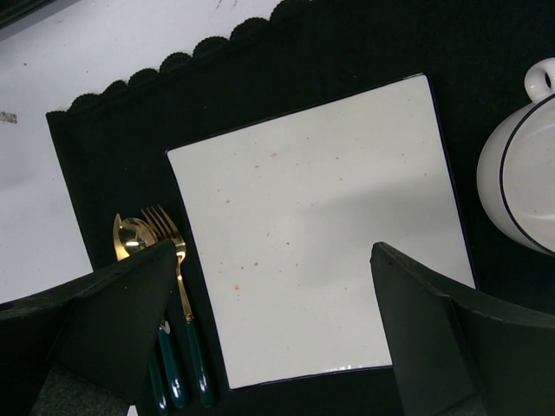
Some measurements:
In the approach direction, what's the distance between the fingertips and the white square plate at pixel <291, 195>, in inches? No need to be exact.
About 4 inches along the axis.

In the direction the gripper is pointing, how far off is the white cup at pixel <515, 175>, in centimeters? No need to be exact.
That'd be 9 centimeters.

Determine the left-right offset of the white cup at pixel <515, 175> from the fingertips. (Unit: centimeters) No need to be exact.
16 centimeters to the right to line up with the white cup at pixel <515, 175>.

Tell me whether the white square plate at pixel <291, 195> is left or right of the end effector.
Right, that's it.

